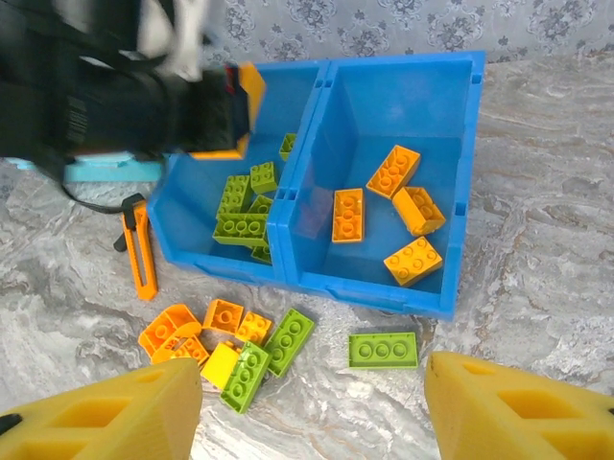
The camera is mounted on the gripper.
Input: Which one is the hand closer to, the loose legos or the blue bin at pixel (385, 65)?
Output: loose legos
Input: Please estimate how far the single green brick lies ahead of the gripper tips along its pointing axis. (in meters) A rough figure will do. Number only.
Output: 0.20
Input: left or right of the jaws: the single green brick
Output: right
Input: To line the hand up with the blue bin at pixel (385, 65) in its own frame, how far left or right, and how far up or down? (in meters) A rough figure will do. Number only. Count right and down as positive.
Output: (0.08, -0.06)
